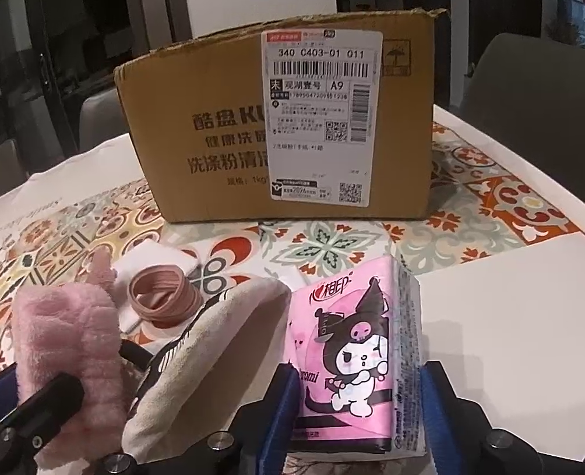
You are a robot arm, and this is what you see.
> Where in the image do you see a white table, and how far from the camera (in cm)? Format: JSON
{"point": [557, 342], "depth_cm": 14.8}
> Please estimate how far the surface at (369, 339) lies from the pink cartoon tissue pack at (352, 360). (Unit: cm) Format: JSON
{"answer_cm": 0.9}
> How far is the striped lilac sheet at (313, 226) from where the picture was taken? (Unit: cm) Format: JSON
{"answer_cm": null}
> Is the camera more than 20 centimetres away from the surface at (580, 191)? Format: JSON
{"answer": true}
